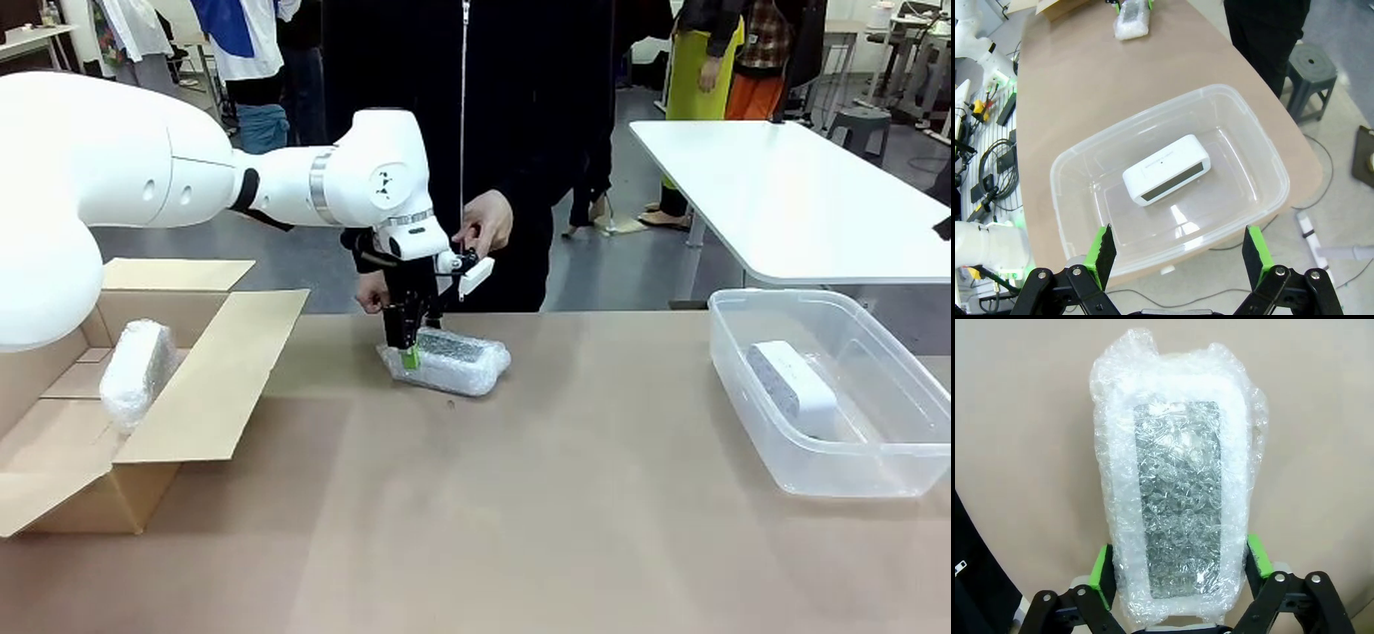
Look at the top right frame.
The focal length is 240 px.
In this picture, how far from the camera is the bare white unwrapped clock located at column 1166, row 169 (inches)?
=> About 13.8 inches.
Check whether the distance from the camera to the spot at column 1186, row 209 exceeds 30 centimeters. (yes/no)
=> Yes
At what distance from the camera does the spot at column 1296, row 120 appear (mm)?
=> It's roughly 1260 millimeters from the lens.
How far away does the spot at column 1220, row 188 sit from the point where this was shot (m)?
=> That's 0.397 meters.
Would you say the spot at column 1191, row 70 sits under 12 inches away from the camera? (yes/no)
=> No
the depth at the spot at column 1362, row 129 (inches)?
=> About 46.6 inches.
